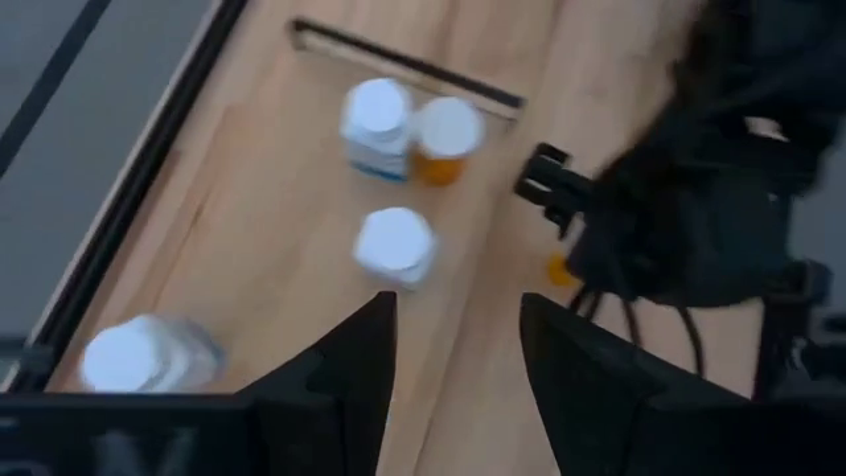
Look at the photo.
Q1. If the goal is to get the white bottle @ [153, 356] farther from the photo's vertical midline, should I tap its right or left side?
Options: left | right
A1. right

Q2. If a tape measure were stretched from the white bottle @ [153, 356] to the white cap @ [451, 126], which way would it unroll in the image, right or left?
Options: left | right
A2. right

